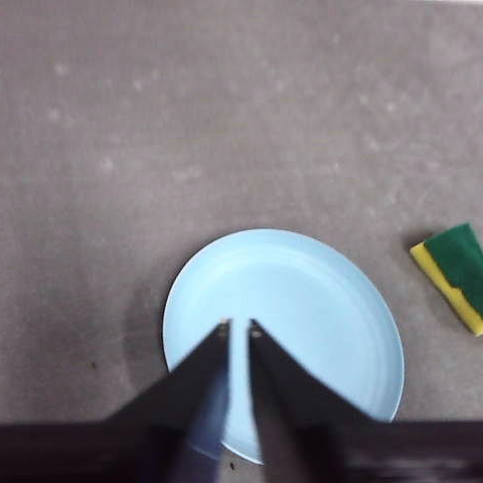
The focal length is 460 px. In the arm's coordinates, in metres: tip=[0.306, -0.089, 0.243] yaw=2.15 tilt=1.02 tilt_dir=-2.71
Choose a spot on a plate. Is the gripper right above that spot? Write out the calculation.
Plate: at (282, 279)
Spot straight below the gripper: (162, 482)
Gap right in the image ~ 0.091 m
Gap up in the image ~ 0.164 m
Image right, in the arm's axes = (cos(yaw), sin(yaw)) = (cos(2.15), sin(2.15)) = (-0.547, 0.837)
Image up, in the arm's axes = (-sin(yaw), cos(yaw)) = (-0.837, -0.547)
Move = gap right * image right + gap up * image up = 0.091 * (-0.547, 0.837) + 0.164 * (-0.837, -0.547) = (-0.187, -0.014) m
New position = tip + move = (0.306, -0.089) + (-0.187, -0.014) = (0.119, -0.103) m
Distance to move = sqrt((-0.187)**2 + (-0.014)**2) = 0.188 m
Lined up (within 0.02 m)? 0.188 >= 0.02, so no
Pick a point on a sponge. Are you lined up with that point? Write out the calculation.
Sponge: at (480, 296)
Spot straight below the gripper: (162, 482)
Gap right in the image ~ 0.282 m
Gap up in the image ~ 0.163 m
Image right, in the arm's axes = (cos(yaw), sin(yaw)) = (cos(2.15), sin(2.15)) = (-0.547, 0.837)
Image up, in the arm's axes = (-sin(yaw), cos(yaw)) = (-0.837, -0.547)
Move = gap right * image right + gap up * image up = 0.282 * (-0.547, 0.837) + 0.163 * (-0.837, -0.547) = (-0.291, 0.147) m
New position = tip + move = (0.306, -0.089) + (-0.291, 0.147) = (0.015, 0.058) m
Distance to move = sqrt((-0.291)**2 + 0.147**2) = 0.326 m
Lined up (within 0.02 m)? 0.326 >= 0.02, so no
